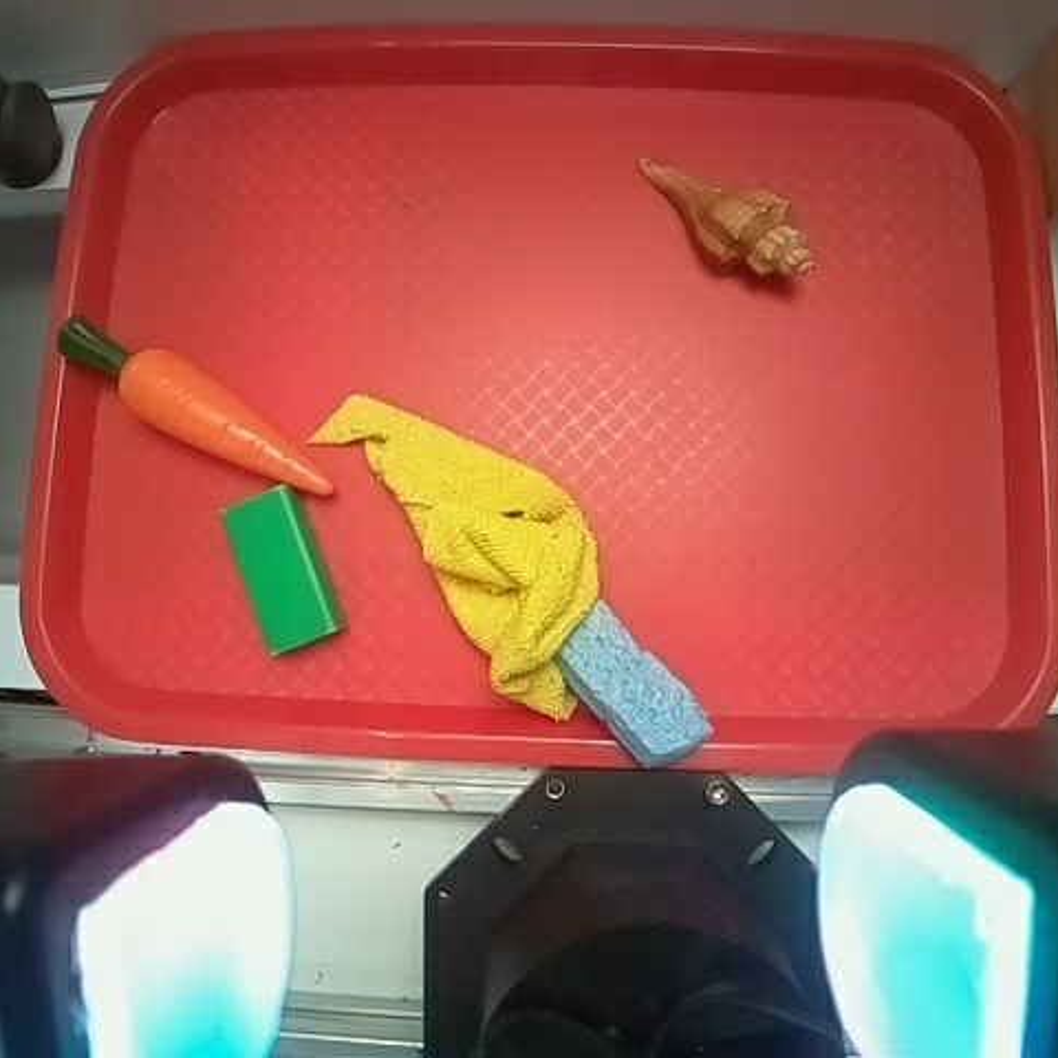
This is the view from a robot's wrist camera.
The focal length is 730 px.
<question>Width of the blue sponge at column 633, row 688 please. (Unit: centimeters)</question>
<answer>roughly 2.8 cm</answer>
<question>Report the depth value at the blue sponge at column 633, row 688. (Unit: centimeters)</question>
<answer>24.8 cm.</answer>
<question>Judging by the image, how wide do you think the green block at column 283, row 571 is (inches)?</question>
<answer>1.2 in, roughly.</answer>
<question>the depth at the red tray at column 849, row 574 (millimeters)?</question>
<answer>Somewhere near 284 mm.</answer>
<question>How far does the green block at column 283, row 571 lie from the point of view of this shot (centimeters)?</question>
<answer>That's 26.9 cm.</answer>
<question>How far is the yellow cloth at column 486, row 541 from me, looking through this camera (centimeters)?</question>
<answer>Roughly 25.3 cm from the viewpoint.</answer>
